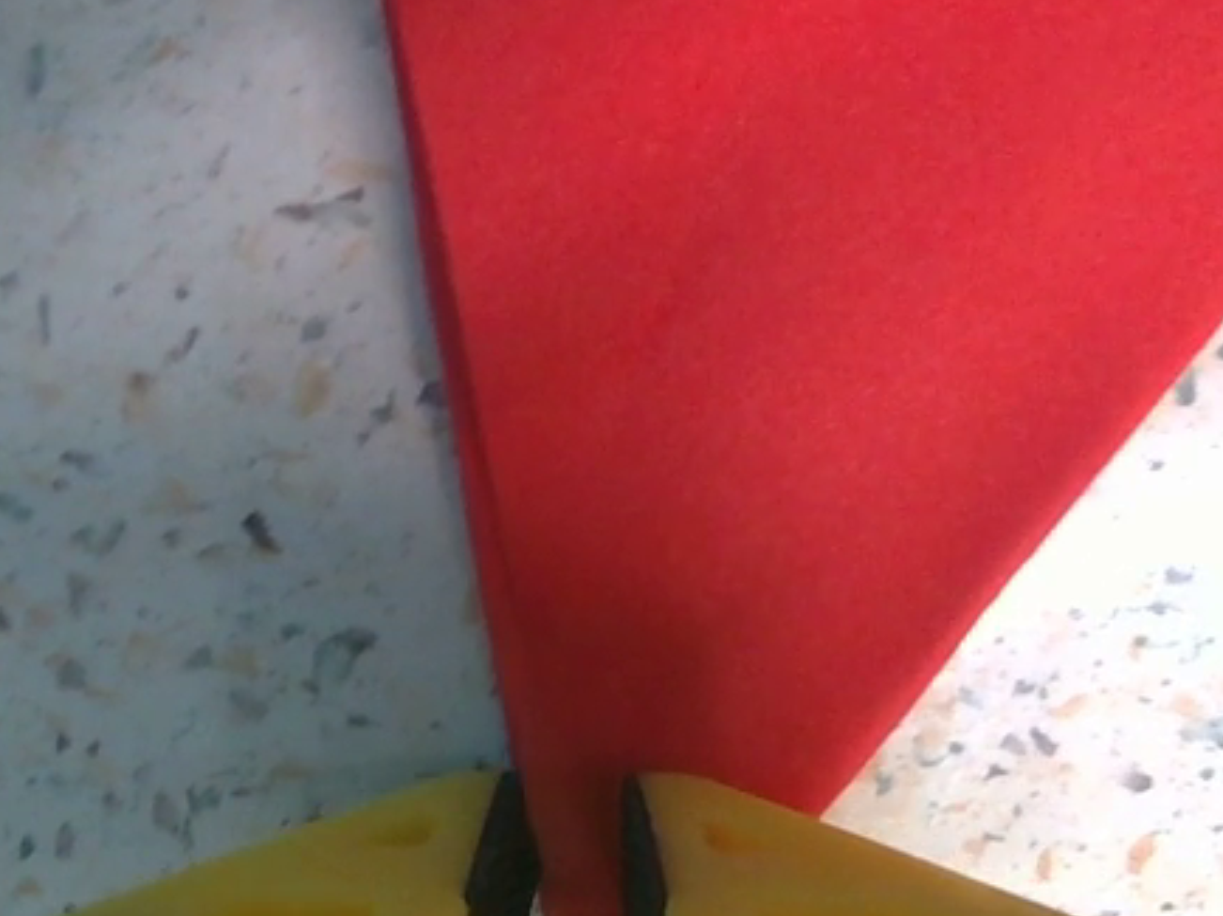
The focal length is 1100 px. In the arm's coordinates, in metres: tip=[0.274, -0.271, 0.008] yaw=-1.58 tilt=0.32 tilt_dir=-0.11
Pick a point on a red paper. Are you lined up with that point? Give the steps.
Red paper: at (852, 173)
Spot straight below the gripper: (564, 830)
Offset right in the picture ~ 0.023 m
Offset up in the picture ~ 0.054 m
Picture right, in the arm's axes = (cos(yaw), sin(yaw)) = (cos(-1.58), sin(-1.58)) = (-0.009, -1.000)
Picture up, in the arm's axes = (-sin(yaw), cos(yaw)) = (1.000, -0.009)
Move = offset right * picture right + offset up * picture up = 0.023 * (-0.009, -1.000) + 0.054 * (1.000, -0.009) = (0.054, -0.023) m
Goal = tip + move = (0.274, -0.271) + (0.054, -0.023) = (0.328, -0.294) m
Length of the move = sqrt(0.054**2 + (-0.023)**2) = 0.059 m
Lined up (within 0.02 m)? 0.059 >= 0.02, so no
